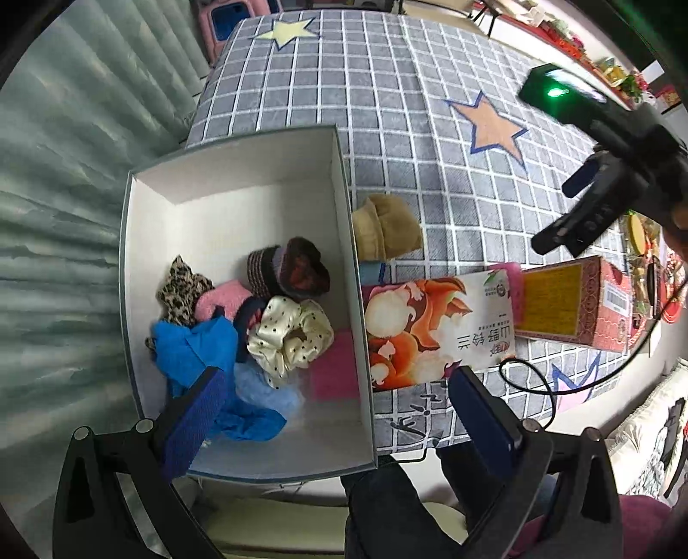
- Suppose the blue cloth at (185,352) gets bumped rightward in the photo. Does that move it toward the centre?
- Yes
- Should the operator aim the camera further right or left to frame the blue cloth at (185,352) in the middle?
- Left
